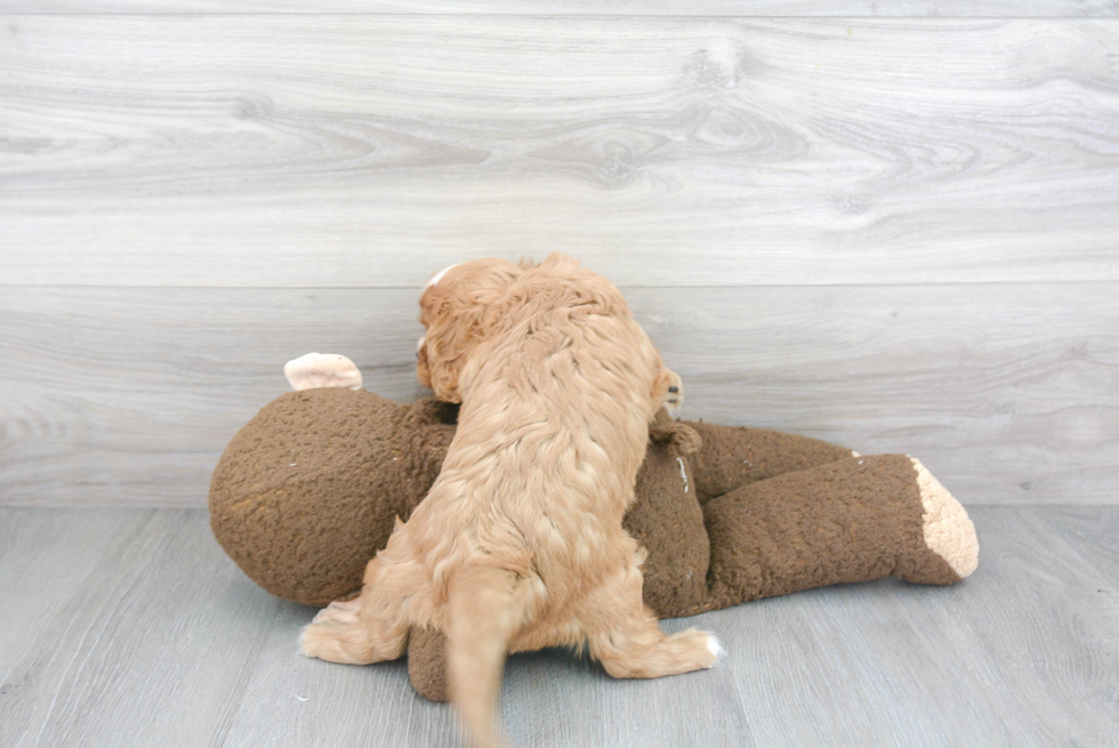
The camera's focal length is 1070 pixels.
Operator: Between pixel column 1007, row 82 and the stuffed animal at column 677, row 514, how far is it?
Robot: ~445 millimeters
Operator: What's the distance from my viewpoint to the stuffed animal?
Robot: Estimated at 782 millimeters.
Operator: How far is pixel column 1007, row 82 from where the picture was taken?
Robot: I'd say 869 millimeters.
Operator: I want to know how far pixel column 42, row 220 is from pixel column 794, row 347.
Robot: That's roughly 635 millimeters.
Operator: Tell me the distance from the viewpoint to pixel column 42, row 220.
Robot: Pixel column 42, row 220 sits about 883 millimeters away.
